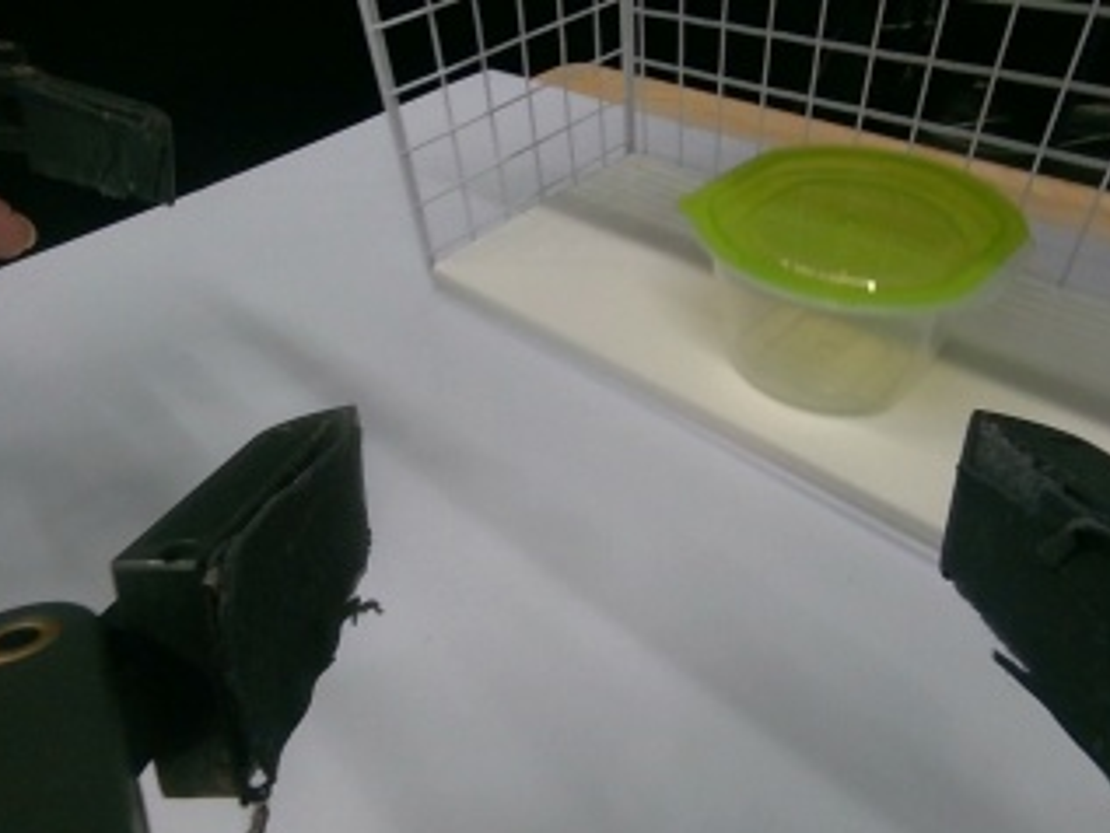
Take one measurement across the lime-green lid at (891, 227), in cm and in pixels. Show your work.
Actual size ≈ 10.6 cm
Edge pixels: (695, 227), (1024, 227)
Size in the image = 1024 - 695 = 329 px
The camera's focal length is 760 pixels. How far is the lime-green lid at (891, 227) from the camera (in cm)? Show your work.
Distance from the camera = focal length × actual size / size in the image = 760 × 10.6 / 329 = 24.5 cm
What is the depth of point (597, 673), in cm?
22.7
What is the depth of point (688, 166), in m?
0.430
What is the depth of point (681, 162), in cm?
43.2
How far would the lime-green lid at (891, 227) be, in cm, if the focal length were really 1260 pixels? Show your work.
Distance from the camera = focal length × actual size / size in the image = 1260 × 10.6 / 329 = 40.6 cm
